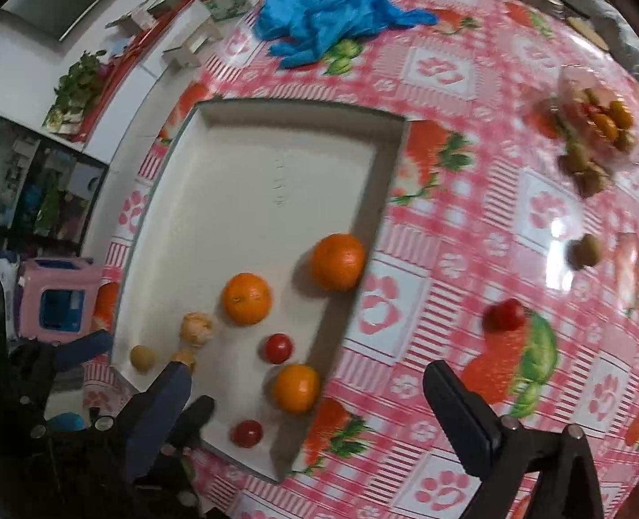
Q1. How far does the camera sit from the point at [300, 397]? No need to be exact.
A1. 6 in

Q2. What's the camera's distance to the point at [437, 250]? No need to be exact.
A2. 8 in

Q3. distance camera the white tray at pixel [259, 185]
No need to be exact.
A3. 9 in

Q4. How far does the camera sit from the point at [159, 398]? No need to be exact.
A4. 3 in

